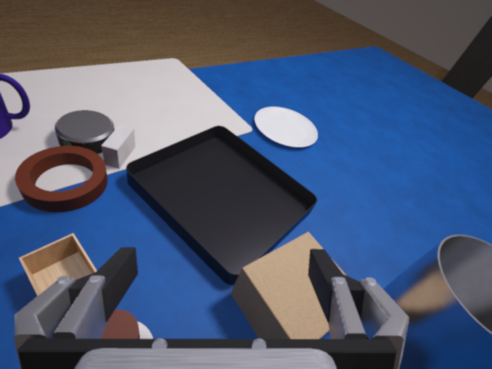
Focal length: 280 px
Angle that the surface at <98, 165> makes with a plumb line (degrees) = 90
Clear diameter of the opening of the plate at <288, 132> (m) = 0.14
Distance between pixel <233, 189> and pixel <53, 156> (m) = 0.27
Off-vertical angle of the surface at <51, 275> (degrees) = 90
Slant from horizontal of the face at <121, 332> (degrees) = 0
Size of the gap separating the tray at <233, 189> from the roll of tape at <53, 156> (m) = 0.03
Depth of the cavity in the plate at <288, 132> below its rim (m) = 0.01
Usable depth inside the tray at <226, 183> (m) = 0.03
